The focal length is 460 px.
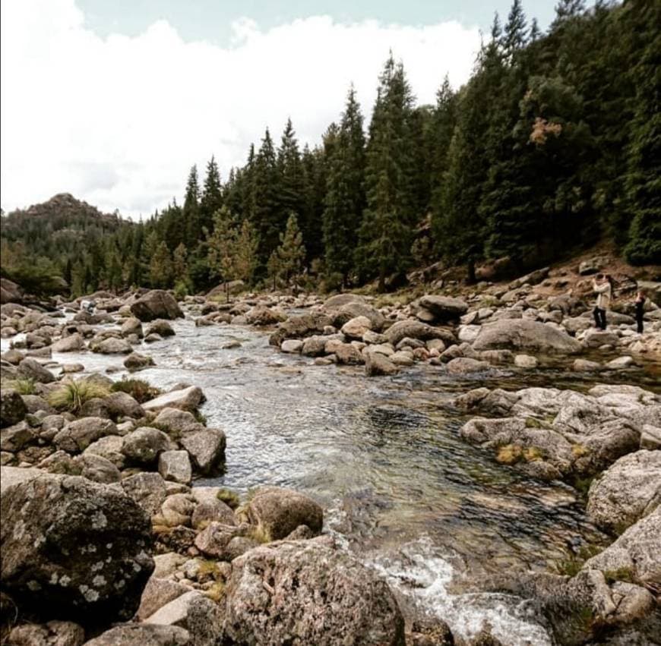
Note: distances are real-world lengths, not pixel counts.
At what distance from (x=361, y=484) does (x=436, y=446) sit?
7.00ft

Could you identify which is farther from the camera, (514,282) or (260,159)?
(260,159)

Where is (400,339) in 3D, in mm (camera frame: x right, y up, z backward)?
(2935, -698, -19141)

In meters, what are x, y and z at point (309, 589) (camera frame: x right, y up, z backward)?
(-0.16, -2.09, -3.60)

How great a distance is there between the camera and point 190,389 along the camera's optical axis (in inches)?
444

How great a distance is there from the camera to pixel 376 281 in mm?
45188

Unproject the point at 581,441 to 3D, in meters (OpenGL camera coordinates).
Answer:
(4.39, -2.07, -8.01)

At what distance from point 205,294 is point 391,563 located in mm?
56091

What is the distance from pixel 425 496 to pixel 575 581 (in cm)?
252

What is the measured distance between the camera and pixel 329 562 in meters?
3.76

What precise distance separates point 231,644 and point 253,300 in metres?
38.7

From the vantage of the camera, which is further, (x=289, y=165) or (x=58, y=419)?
(x=289, y=165)

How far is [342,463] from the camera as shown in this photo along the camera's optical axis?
8141mm

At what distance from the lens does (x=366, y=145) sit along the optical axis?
5331 cm

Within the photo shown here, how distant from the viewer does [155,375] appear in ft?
48.9

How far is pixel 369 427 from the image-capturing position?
394 inches

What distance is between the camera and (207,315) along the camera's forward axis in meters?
33.7

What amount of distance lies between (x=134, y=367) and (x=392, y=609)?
14.4 metres

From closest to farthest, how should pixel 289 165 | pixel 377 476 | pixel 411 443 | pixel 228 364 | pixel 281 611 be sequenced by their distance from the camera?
pixel 281 611, pixel 377 476, pixel 411 443, pixel 228 364, pixel 289 165

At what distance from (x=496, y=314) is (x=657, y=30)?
58.9ft

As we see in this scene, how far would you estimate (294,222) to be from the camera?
5131 centimetres

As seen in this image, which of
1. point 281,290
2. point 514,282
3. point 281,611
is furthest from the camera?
point 281,290

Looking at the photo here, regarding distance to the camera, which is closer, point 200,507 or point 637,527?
point 637,527
